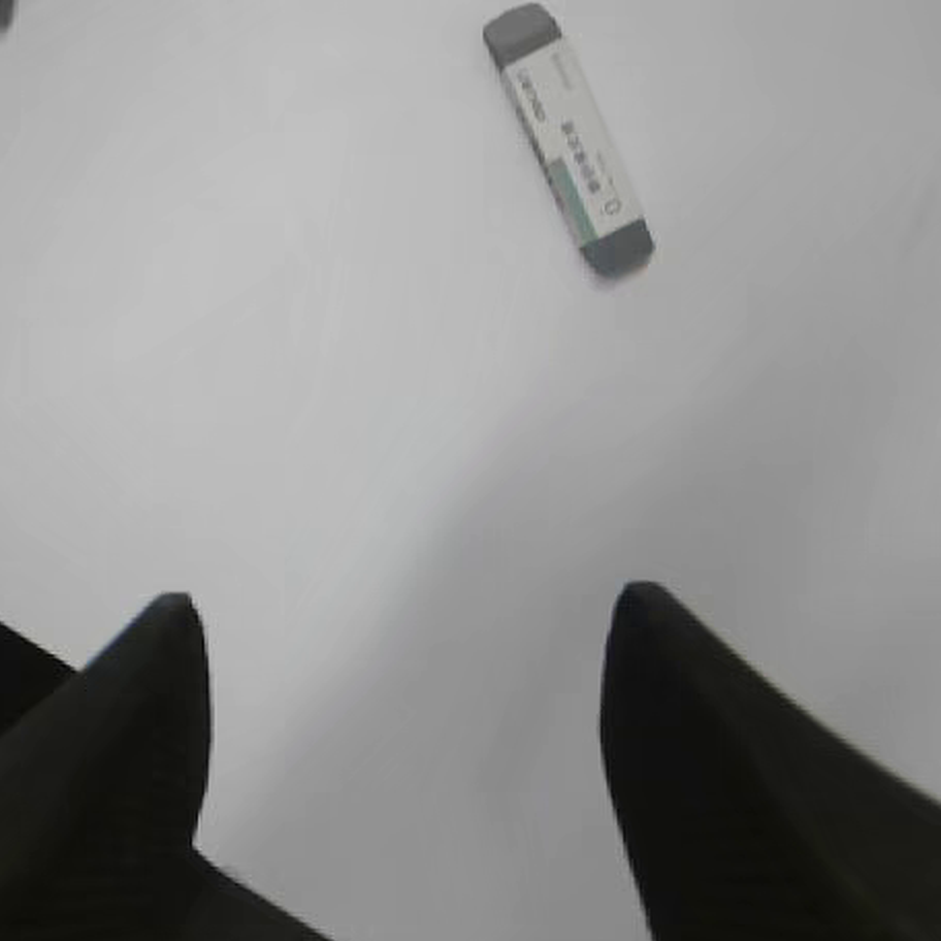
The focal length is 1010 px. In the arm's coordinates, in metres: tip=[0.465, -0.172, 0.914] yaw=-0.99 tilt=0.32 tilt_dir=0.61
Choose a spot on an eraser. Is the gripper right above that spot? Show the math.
Eraser: pixel (533, 56)
Where the gripper would land: (407, 505)
Offset right in the picture ≈ 0.029 m
Offset up in the picture ≈ 0.104 m
Picture right, in the arm's axes = (cos(yaw), sin(yaw)) = (cos(-0.99), sin(-0.99)) = (0.549, -0.836)
Picture up, in the arm's axes = (-sin(yaw), cos(yaw)) = (0.836, 0.549)
Move = offset right * picture right + offset up * picture up = 0.029 * (0.549, -0.836) + 0.104 * (0.836, 0.549) = (0.103, 0.033) m
New position = tip + move = (0.465, -0.172) + (0.103, 0.033) = (0.568, -0.139) m
Distance to move = sqrt(0.103^2 + 0.033^2) = 0.108 m
Lined up (within 0.02 m)? 0.108 >= 0.02, so no
